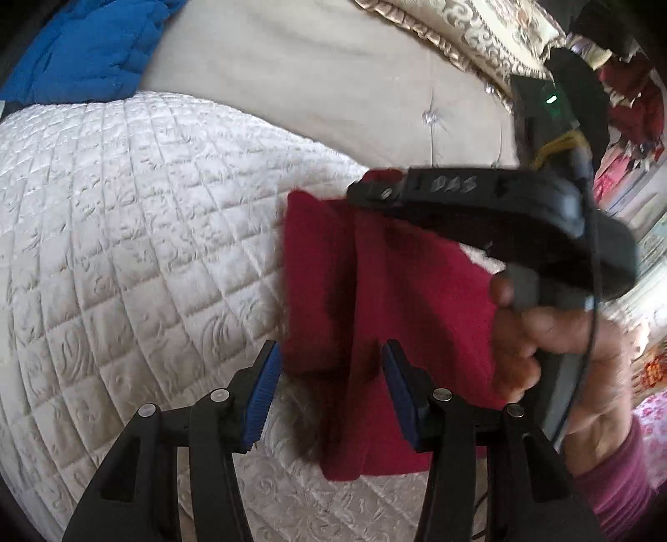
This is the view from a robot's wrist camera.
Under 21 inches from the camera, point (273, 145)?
yep
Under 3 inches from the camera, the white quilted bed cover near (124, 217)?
nope
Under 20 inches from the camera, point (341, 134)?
yep
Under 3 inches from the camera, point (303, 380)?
nope
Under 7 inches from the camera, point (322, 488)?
yep
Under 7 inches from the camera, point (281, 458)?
yep
